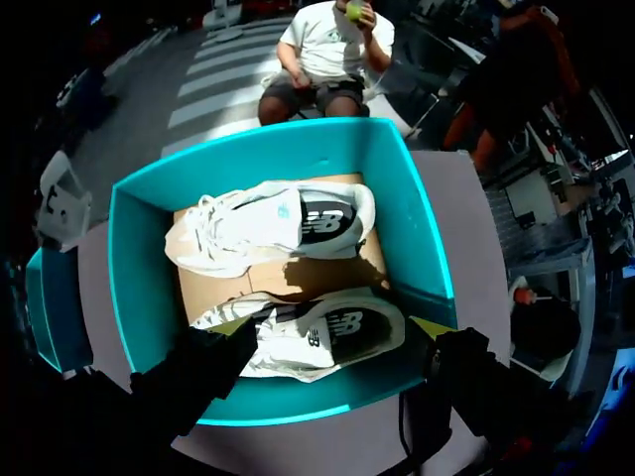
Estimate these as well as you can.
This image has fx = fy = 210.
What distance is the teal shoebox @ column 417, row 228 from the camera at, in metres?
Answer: Somewhere near 0.220 m.
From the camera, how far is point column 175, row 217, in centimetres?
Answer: Around 28.3 cm.
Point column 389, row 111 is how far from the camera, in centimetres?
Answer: Close to 142.7 cm.
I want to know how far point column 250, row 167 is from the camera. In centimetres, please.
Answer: That's 24.8 cm.
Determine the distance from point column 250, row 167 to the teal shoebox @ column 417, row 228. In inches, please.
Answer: The distance is about 8.7 in.
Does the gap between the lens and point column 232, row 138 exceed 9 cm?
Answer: Yep
